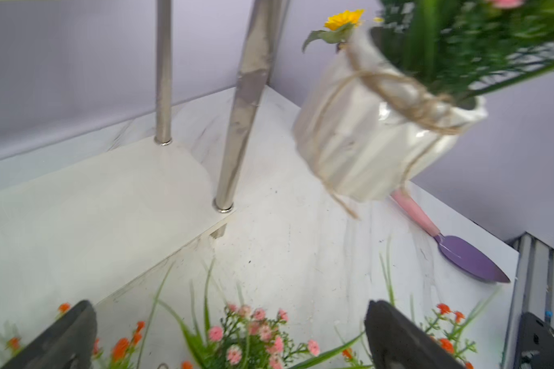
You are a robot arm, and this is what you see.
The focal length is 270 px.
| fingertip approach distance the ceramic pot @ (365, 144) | 9 cm |
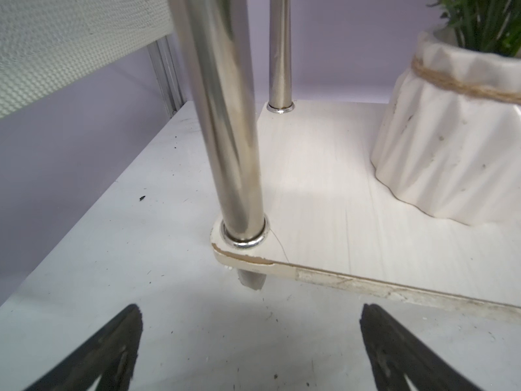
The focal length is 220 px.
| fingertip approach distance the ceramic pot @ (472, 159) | 4 cm |
